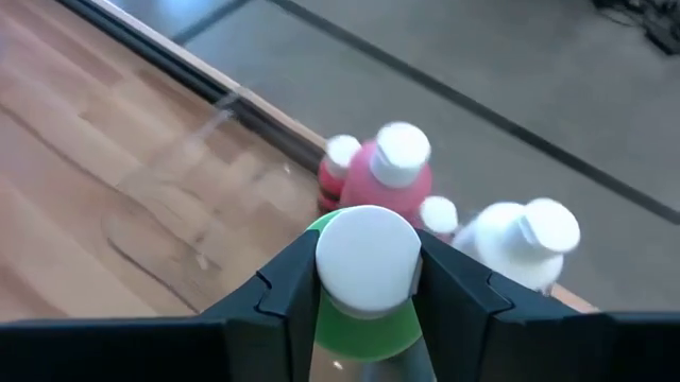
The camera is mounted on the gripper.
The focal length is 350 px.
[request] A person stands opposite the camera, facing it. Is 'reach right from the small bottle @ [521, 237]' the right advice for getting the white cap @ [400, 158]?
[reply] yes
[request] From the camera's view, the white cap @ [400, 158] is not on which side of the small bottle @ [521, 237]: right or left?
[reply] right
